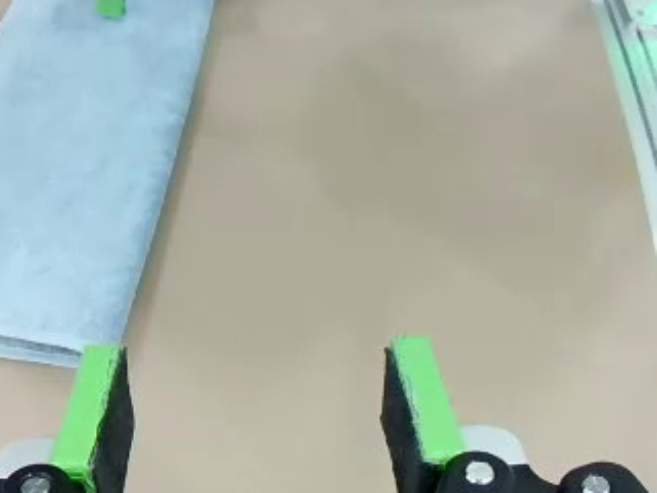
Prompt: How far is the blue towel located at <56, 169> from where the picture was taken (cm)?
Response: 49.0 centimeters.

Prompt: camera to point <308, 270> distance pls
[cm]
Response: 46.5 centimeters.

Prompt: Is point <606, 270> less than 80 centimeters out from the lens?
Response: Yes.

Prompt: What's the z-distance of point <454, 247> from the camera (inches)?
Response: 18.9 inches.

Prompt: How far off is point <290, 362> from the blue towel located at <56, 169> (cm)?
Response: 21.2 centimeters.

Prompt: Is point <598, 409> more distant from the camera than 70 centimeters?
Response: No.

